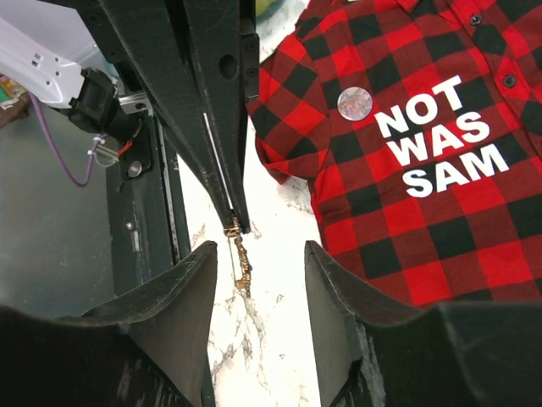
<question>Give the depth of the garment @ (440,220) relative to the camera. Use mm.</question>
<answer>347mm</answer>
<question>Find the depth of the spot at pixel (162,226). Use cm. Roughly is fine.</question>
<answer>54cm</answer>
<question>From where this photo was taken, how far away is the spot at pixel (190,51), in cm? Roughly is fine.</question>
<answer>13cm</answer>
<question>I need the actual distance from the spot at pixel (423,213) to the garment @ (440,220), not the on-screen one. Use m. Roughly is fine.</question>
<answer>0.02m</answer>
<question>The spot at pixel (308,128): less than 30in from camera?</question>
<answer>yes</answer>
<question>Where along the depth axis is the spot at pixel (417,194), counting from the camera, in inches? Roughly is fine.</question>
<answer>14in</answer>
